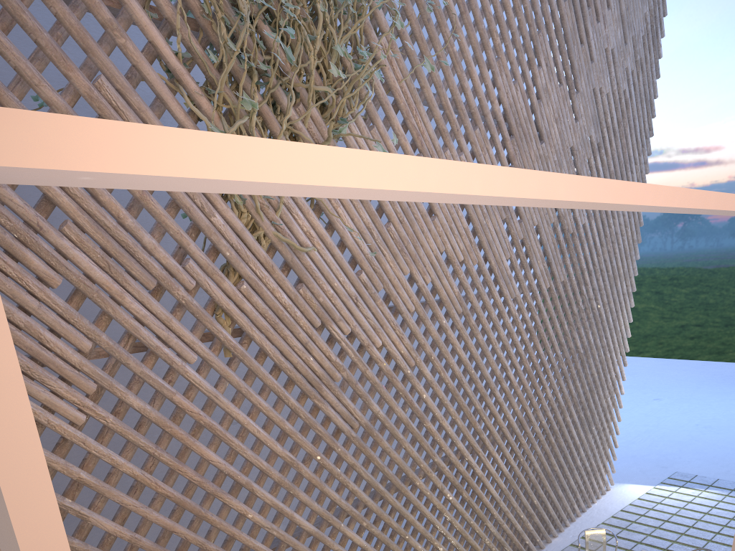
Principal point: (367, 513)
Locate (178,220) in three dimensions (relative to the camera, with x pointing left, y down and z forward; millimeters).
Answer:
(949, -1467, 2962)

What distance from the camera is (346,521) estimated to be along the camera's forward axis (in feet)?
14.2

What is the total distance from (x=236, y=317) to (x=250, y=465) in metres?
0.48

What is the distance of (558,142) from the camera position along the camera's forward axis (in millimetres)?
3056

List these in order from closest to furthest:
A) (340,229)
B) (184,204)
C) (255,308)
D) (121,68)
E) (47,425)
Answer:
(47,425) < (184,204) < (255,308) < (340,229) < (121,68)

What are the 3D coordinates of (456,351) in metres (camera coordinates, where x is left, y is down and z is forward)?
(-0.41, -0.74, 2.73)

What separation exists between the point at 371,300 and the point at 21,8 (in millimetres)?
1239

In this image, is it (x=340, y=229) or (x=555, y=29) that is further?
(x=555, y=29)

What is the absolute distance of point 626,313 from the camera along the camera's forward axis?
4421 millimetres

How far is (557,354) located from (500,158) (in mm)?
1260

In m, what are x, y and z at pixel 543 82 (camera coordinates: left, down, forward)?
(-0.84, -2.05, 2.81)

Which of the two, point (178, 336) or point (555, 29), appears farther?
point (555, 29)

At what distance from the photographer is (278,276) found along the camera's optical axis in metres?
1.82

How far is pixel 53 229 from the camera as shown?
1310 mm

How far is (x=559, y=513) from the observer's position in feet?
13.9

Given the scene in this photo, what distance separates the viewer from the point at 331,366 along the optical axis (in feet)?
6.82

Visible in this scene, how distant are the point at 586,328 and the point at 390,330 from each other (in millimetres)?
2160

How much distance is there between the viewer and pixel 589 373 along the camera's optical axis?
4.08 m

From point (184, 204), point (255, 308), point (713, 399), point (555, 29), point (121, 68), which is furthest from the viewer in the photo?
point (713, 399)

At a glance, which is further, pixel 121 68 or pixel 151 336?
pixel 121 68

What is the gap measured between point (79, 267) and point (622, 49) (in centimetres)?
367

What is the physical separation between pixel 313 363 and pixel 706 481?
4363 millimetres

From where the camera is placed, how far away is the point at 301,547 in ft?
7.05
